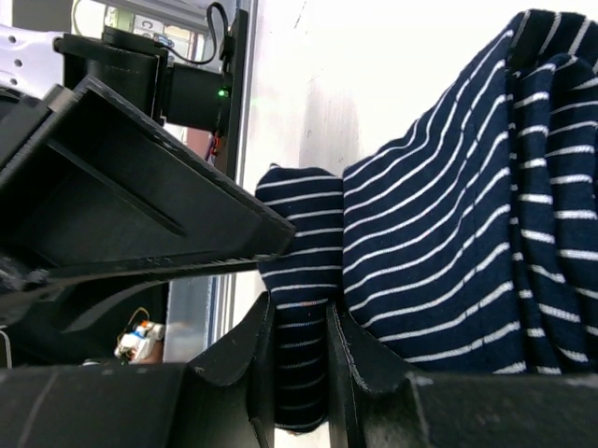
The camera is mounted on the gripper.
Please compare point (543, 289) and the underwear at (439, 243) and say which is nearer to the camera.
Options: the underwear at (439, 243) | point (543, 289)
point (543, 289)
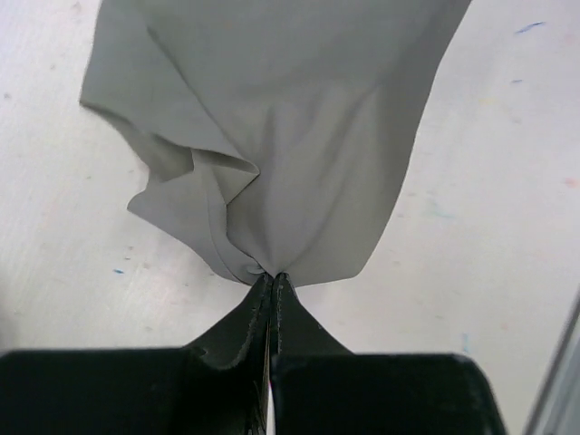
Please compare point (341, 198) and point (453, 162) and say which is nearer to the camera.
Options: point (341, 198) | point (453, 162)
point (341, 198)
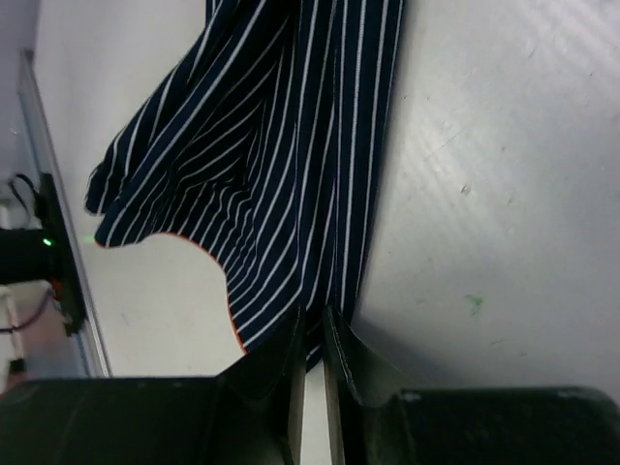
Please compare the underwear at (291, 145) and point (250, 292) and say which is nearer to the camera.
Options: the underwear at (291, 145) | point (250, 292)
the underwear at (291, 145)
